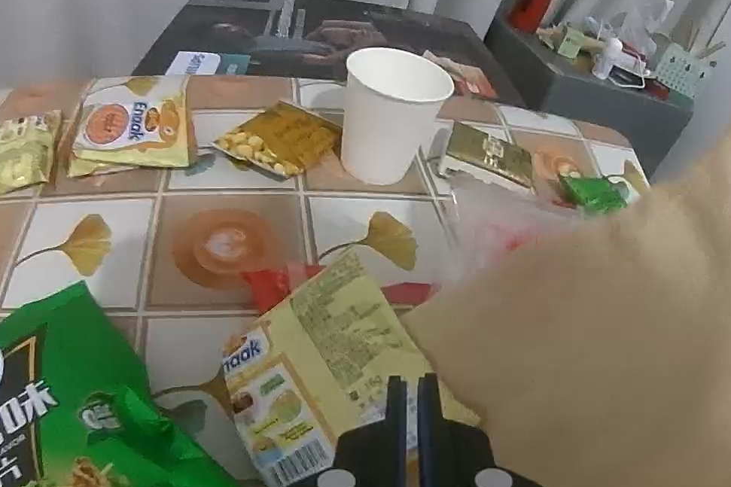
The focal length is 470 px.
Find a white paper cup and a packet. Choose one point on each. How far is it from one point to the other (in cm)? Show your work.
White paper cup: at (380, 149), depth ≈ 30.7 cm
Packet: at (28, 462), depth ≈ 10.9 cm
Offset across the image ≈ 18.7 cm
Depth offset = 30.7 − 10.9 = 19.8 cm
Distance = √(offset across the image² + depth offset²) = √(18.7² + 19.8²) = 27.2 cm
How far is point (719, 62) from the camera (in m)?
1.024
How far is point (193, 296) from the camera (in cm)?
23.5
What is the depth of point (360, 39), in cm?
63.5
